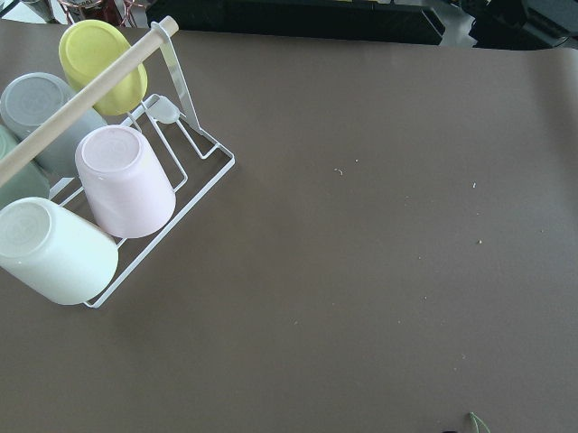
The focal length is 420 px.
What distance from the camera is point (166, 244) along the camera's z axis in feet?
1.55

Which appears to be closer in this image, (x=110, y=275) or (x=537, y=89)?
(x=110, y=275)

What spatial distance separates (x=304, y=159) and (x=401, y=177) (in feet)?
0.40

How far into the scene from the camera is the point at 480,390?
44.9 centimetres

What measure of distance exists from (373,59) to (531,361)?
0.41 metres

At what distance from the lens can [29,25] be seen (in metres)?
0.55

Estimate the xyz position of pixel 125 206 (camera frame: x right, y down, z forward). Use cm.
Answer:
(-13.5, -1.1, 34.8)

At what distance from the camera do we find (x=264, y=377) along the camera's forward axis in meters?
0.44

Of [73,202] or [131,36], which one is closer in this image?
[73,202]

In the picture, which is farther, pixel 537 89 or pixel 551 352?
pixel 537 89

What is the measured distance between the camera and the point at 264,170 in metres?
0.51

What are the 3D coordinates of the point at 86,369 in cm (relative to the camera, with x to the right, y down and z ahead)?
(-20.9, 15.5, 43.2)

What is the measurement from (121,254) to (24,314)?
11.4cm

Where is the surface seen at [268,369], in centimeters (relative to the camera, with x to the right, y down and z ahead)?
(-2.2, 15.9, 44.2)

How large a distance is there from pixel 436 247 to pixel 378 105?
19.5 centimetres

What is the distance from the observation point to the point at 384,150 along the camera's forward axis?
524mm

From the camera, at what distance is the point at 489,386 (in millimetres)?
450

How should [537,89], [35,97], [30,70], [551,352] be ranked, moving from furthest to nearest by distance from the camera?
[537,89] > [30,70] > [551,352] > [35,97]

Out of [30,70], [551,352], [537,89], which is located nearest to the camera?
[551,352]

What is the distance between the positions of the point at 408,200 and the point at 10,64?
0.53 m

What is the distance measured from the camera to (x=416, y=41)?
0.57m

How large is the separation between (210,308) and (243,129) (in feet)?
0.72

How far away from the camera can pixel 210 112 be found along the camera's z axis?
1.724ft
